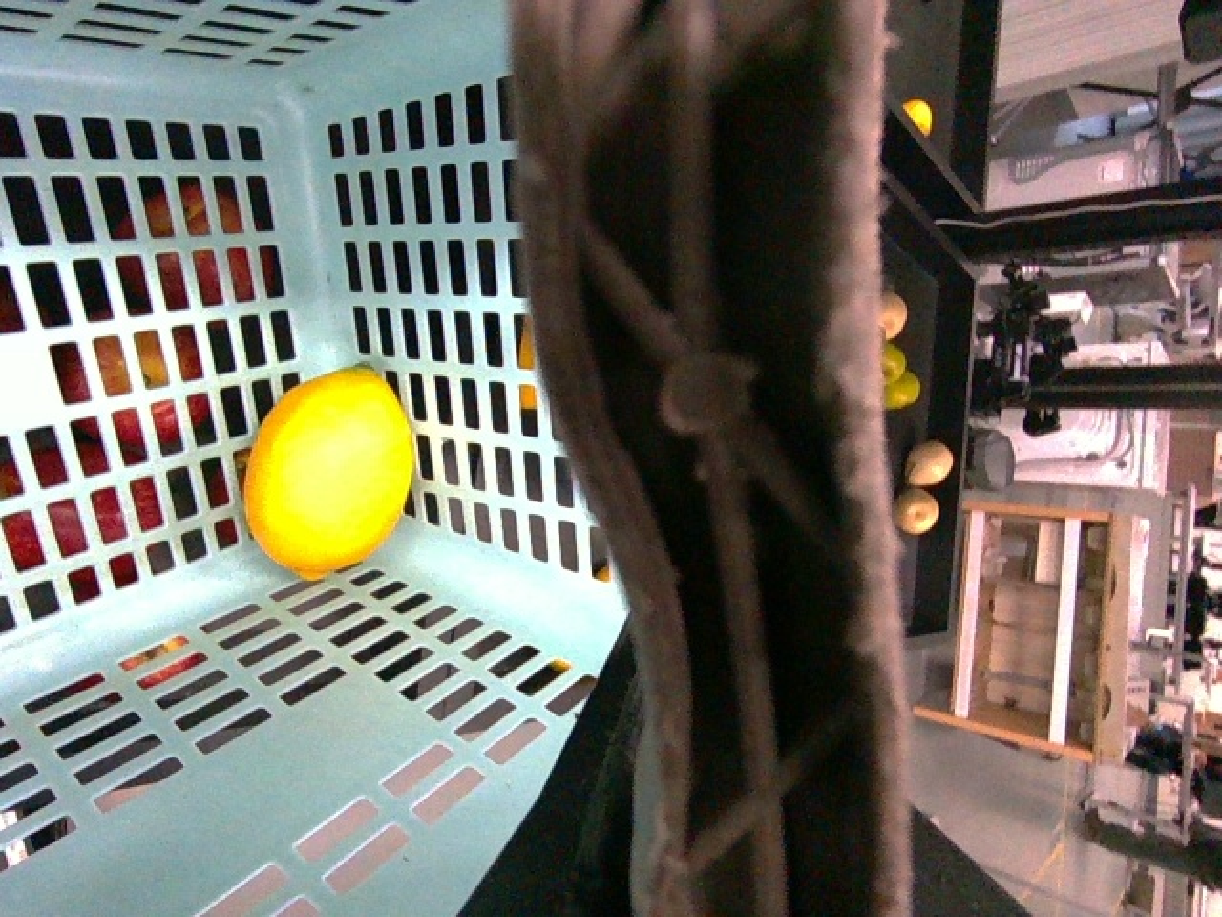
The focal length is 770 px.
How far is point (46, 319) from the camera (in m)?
0.263
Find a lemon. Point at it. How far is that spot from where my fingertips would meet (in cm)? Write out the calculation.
Where the fingertips would meet: at (677, 630), depth: about 10.2 cm
Lemon: at (331, 472), depth: about 30.9 cm
Ahead = object depth - fingertip depth = 30.9 - 10.2 = 20.7 cm
Right of the fingertips: about -12.2 cm
Down from the fingertips: about -2.0 cm
Total distance = sqrt(ahead^2 + right^2 + down^2) = sqrt(20.7^2 + (-12.2)^2 + (-2.0)^2) = 24.1 cm
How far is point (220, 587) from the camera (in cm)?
31.6
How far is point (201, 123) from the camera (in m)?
0.276
